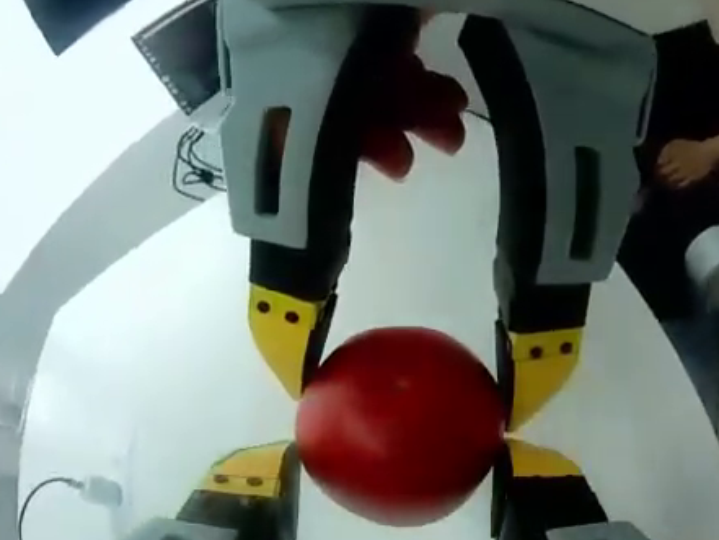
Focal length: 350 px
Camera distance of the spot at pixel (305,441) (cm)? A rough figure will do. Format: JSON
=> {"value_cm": 10}
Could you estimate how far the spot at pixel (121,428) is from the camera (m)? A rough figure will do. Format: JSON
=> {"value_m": 0.35}
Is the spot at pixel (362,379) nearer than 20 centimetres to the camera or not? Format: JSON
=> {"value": true}
